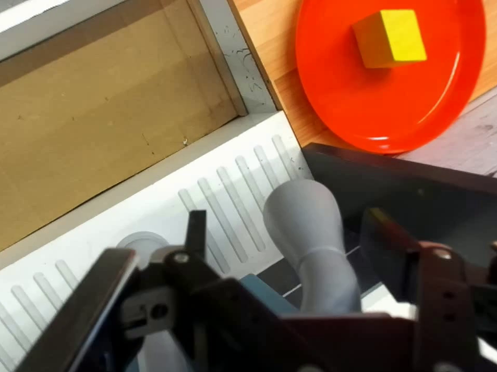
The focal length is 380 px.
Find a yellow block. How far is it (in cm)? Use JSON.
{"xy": [391, 39], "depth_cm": 27.4}
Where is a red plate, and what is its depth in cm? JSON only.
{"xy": [391, 114], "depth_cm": 33.1}
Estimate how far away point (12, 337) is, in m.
0.307
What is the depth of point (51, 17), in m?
0.304
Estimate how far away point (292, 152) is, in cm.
32.8
